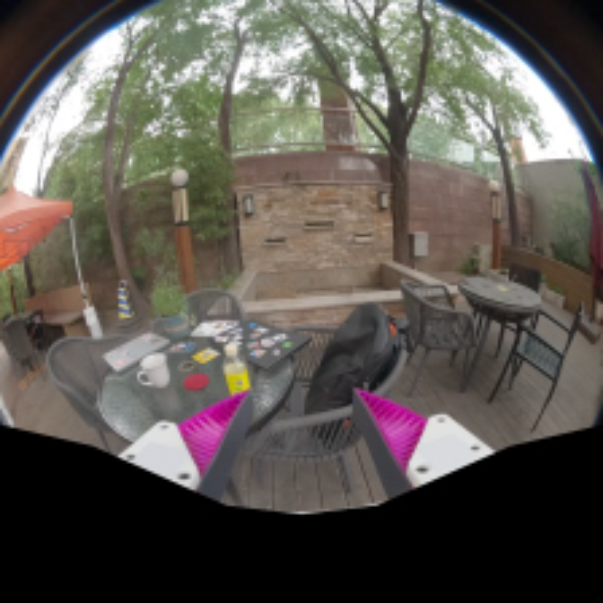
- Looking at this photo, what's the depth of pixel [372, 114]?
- Roughly 290 cm.
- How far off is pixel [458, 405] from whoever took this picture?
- Roughly 144 cm.
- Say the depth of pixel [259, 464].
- Roughly 115 cm.
